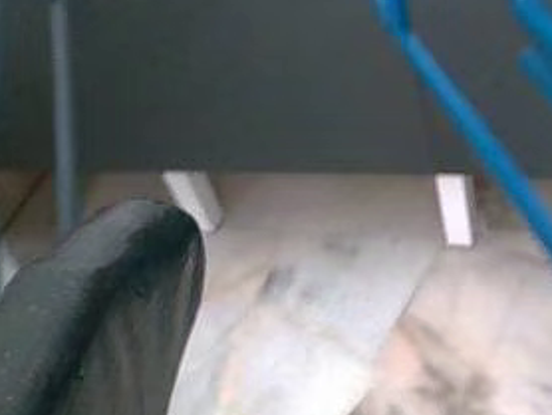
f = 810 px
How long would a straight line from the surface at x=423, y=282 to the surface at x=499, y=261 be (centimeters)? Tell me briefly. The estimated distance from the surface at x=499, y=261 to the surface at x=423, y=282 is 11 cm.
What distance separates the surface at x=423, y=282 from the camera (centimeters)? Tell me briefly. Measured from the camera, the surface at x=423, y=282 is 106 cm away.
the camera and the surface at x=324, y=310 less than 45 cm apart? no
